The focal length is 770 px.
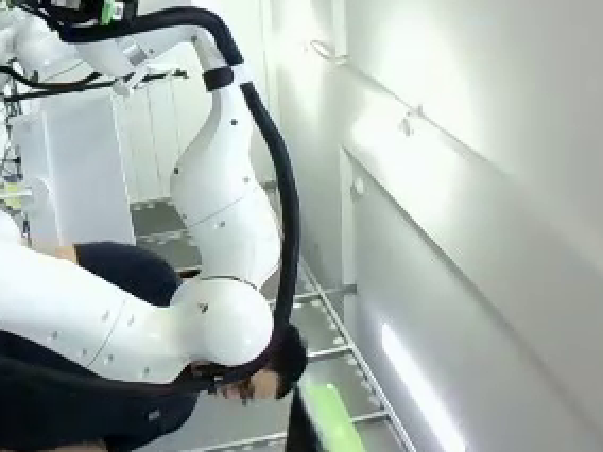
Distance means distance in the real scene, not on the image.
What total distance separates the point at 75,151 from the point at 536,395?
203.2 cm

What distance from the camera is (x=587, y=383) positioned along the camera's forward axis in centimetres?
263.1

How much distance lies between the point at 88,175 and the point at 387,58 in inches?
70.29

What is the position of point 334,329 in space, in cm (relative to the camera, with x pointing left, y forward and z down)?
(-23.1, 512.4, 69.1)

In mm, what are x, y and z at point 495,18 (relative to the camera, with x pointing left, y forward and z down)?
(-770, 2849, -779)

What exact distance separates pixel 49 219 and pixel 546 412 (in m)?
2.039

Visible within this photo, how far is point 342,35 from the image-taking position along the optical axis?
4.356m

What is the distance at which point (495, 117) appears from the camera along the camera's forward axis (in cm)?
299.8

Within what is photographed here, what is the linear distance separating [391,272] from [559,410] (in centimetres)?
158.1

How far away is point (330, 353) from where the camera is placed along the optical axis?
4.894m

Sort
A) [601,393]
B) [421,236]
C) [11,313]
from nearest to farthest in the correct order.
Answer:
[11,313] → [601,393] → [421,236]

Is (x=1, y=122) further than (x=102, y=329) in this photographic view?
Yes

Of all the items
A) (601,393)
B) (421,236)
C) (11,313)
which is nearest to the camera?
(11,313)

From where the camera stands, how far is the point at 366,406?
177.05 inches

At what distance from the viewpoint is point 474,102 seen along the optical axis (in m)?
3.138

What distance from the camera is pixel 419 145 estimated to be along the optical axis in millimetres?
3666

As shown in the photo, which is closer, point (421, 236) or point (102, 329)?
point (102, 329)

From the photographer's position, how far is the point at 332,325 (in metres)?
5.122

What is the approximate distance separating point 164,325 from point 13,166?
204.7cm

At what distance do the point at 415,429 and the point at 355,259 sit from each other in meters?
1.123

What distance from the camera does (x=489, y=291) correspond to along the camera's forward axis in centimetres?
322.5

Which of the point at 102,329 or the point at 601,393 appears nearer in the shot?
the point at 102,329

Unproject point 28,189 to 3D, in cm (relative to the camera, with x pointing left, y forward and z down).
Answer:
(97.1, 262.9, -12.5)
